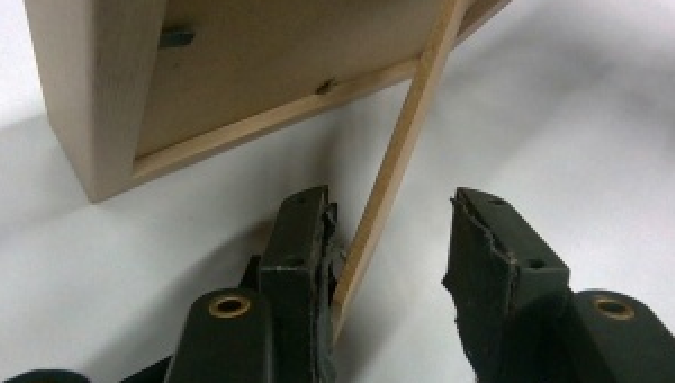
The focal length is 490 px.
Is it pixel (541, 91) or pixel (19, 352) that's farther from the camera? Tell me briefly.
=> Of pixel (541, 91) and pixel (19, 352), the one sitting further away is pixel (541, 91).
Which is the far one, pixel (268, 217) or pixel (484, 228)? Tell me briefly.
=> When pixel (268, 217) and pixel (484, 228) are compared by camera distance, the farther is pixel (268, 217).
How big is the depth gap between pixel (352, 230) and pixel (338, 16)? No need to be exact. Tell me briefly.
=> Measured from the camera, pixel (352, 230) sits behind pixel (338, 16) by 2 cm.
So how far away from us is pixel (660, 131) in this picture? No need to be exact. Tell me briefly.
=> The range from the camera to pixel (660, 131) is 20 cm.
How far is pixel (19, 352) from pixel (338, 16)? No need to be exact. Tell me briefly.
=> Taking depth into account, pixel (19, 352) and pixel (338, 16) are 10 cm apart.
